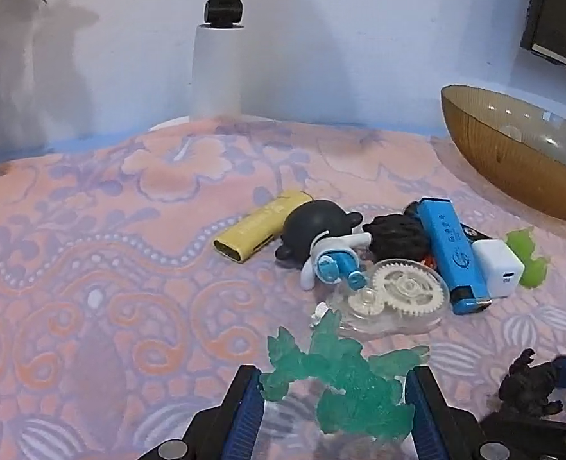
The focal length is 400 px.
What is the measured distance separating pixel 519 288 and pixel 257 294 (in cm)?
17.5

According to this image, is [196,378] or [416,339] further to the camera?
[416,339]

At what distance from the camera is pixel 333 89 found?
46.4 cm

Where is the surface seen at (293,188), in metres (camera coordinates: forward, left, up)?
(0.298, -0.008, 0.032)

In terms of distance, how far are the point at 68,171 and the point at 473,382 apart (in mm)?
325

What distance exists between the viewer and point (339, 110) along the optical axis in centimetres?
48.2

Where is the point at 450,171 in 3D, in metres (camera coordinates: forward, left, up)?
(0.369, -0.166, 0.062)

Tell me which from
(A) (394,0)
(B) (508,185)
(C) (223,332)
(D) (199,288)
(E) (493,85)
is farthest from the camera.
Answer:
(E) (493,85)

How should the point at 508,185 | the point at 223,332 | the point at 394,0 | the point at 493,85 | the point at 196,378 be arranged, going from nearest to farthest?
the point at 196,378 < the point at 223,332 < the point at 508,185 < the point at 394,0 < the point at 493,85

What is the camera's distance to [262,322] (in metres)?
0.19

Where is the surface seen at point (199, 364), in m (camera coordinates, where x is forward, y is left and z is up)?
(0.168, 0.039, -0.059)

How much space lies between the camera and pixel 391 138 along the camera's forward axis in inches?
16.12

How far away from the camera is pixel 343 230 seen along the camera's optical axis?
21.8 centimetres

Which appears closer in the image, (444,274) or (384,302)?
(384,302)

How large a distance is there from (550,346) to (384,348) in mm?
109

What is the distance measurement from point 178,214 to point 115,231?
0.04m

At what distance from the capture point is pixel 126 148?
314 millimetres

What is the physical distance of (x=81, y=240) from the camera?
0.23 metres

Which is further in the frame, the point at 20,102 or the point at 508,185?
the point at 20,102

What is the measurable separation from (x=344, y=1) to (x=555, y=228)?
0.34m

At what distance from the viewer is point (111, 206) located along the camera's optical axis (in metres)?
0.27

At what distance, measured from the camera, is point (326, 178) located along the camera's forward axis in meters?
0.32

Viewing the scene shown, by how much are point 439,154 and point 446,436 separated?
14.65 inches
